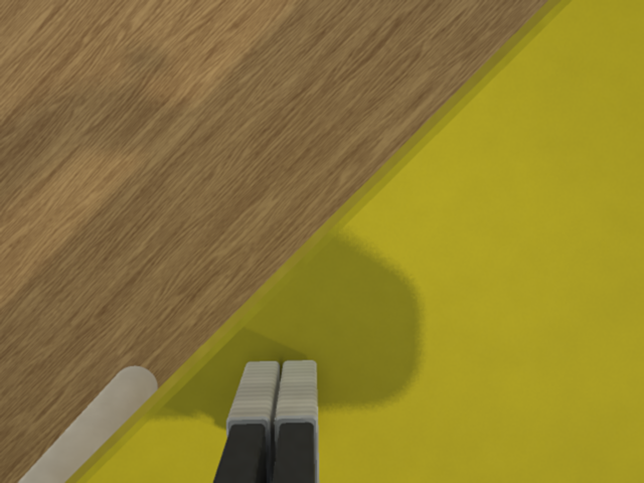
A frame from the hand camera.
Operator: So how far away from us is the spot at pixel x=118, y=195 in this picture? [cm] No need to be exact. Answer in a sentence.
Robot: The camera is 98 cm from the spot at pixel x=118, y=195.
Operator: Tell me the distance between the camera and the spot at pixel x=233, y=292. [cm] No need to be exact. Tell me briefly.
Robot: Somewhere near 102 cm.
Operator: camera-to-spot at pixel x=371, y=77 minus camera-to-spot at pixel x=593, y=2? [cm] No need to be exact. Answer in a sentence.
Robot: The spot at pixel x=371, y=77 is farther by 83 cm.
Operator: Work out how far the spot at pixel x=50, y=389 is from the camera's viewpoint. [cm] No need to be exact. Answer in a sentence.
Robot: It's 103 cm away.
